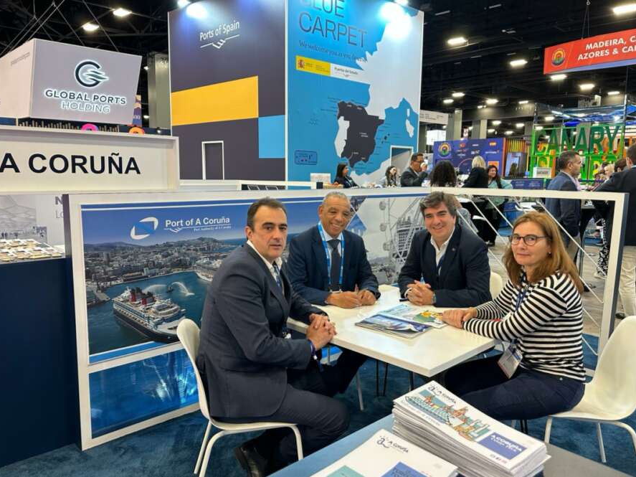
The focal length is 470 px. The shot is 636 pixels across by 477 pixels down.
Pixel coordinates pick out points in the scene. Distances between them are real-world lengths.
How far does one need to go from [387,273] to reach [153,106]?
407 inches

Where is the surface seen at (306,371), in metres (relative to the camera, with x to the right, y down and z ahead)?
(-0.05, 0.64, 2.28)

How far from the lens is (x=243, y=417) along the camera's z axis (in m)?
1.82

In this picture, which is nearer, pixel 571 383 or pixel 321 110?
pixel 571 383

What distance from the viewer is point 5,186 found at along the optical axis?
234 centimetres

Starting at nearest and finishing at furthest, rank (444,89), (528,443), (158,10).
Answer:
(528,443), (158,10), (444,89)

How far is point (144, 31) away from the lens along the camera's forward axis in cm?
1149

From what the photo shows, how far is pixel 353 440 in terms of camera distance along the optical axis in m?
1.23

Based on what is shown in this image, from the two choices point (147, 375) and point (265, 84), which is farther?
point (265, 84)

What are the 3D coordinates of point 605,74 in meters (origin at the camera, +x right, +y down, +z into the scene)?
(9.64, -5.50, 15.58)

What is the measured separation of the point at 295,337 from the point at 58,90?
2.09 metres

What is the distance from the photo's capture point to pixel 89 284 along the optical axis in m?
2.46

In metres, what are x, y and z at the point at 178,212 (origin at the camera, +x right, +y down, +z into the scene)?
(-0.79, -0.15, 2.69)

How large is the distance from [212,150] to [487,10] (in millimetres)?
6604

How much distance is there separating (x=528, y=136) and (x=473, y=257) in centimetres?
2154

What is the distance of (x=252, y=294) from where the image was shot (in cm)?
179

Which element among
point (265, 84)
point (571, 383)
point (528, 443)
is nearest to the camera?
point (528, 443)

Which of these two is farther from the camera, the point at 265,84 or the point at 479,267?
the point at 265,84

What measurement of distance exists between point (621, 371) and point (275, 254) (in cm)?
156

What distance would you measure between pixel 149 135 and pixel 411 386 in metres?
2.10

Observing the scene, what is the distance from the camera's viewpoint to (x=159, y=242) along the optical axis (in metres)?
2.65

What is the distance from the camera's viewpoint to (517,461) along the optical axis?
1.00m

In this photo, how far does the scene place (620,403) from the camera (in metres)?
1.95
